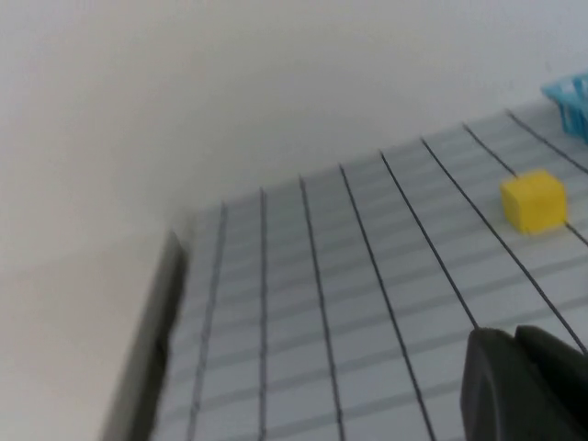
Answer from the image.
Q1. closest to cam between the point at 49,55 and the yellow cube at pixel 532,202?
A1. yellow cube at pixel 532,202

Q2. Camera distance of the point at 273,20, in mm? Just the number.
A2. 610

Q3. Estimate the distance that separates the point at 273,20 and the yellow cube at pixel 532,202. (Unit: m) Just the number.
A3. 0.337

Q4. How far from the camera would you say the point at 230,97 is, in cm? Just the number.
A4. 65.4

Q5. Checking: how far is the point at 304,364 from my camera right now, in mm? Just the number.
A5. 409

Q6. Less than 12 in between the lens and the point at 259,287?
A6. no

